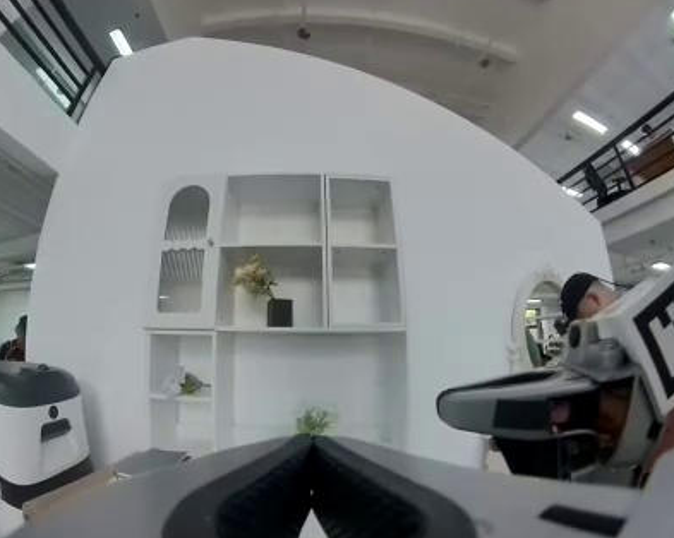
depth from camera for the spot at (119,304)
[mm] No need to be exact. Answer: Approx. 1014 millimeters
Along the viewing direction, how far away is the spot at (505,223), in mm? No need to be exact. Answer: Approx. 1434 millimeters
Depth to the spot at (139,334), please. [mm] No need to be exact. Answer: Approx. 989 millimeters
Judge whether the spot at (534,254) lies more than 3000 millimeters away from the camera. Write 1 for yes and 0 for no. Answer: 0
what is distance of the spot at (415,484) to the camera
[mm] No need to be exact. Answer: Approx. 58 millimeters
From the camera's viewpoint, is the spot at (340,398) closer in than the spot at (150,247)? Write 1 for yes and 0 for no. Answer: 0
